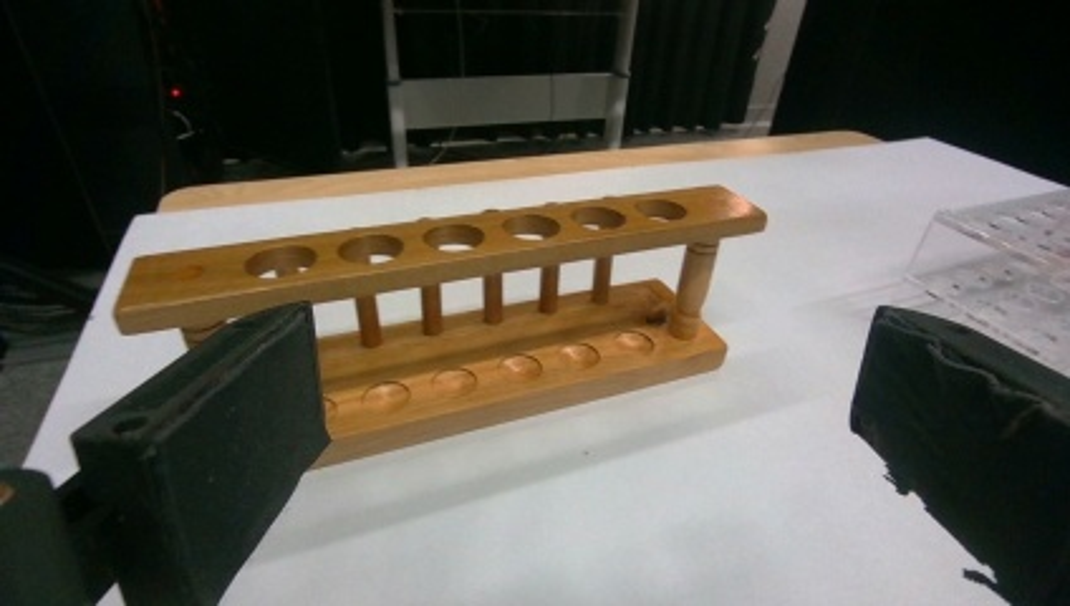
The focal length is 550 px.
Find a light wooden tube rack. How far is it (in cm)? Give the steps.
Position in the image: (435, 377)
Opposite edges: (434, 221), (461, 431)
Size in pixels = sqrt((461 - 434)^2 + (431 - 221)^2) = 212 px
Actual size: about 9.0 cm
Depth = focal length * actual size / size in pixels = 550 * 9.0 / 212 = 23.3 cm
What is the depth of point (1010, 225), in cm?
27.6
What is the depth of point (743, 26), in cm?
239.6
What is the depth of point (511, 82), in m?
1.750
